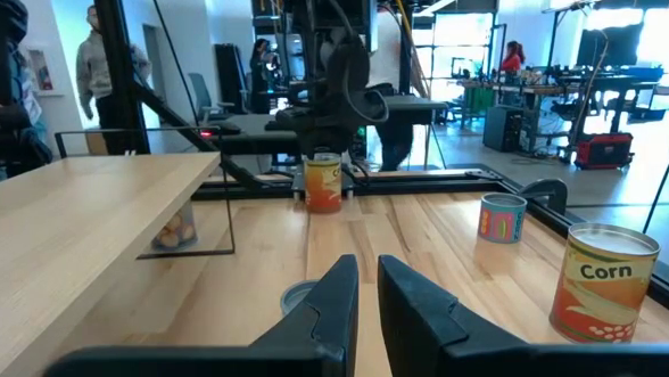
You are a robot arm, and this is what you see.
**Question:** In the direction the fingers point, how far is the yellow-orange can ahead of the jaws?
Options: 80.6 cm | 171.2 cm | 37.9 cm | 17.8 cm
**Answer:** 17.8 cm

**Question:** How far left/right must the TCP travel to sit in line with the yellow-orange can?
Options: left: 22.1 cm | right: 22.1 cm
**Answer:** right: 22.1 cm

